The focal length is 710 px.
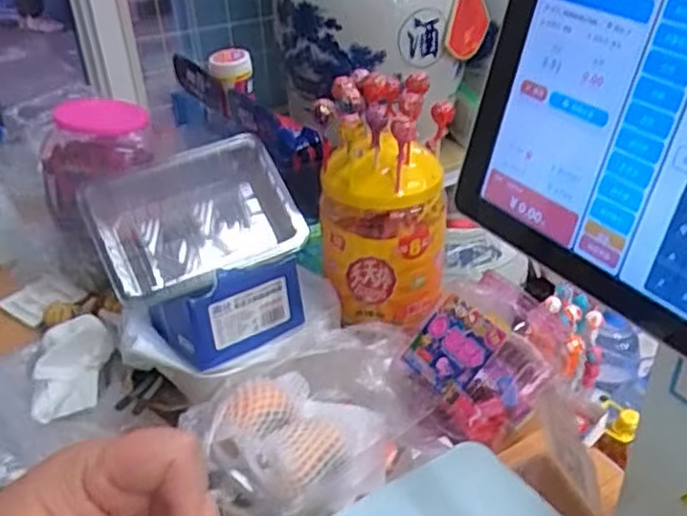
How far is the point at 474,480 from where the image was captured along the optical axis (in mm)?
573

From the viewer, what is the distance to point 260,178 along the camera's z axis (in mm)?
871

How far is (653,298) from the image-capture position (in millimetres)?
372

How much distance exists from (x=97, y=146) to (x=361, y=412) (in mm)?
494

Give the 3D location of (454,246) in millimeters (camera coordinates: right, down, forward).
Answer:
(245, -25, 1565)

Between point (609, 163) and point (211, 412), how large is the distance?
43.0cm

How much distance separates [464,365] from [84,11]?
1086 millimetres

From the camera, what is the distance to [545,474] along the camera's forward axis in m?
0.71

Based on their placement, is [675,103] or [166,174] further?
[166,174]

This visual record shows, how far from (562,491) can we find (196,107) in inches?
29.11

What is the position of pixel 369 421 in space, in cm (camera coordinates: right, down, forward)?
(2.9, 17.5, 75.8)

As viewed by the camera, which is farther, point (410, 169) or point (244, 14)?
point (244, 14)

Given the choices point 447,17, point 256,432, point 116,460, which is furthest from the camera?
point 447,17

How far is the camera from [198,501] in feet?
0.94

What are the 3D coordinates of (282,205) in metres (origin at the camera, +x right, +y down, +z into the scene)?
(-0.070, -0.061, 0.842)

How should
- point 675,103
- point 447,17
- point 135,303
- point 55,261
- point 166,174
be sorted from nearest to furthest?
point 675,103 → point 135,303 → point 166,174 → point 55,261 → point 447,17

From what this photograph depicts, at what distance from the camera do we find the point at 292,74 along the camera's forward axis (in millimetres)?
1360

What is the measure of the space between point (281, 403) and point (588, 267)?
35.4cm

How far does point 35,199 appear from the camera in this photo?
3.554ft

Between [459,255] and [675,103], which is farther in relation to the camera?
[459,255]

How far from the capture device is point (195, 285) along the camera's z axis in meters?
0.77

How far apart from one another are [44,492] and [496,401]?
1.854 ft

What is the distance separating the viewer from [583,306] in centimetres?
168.8
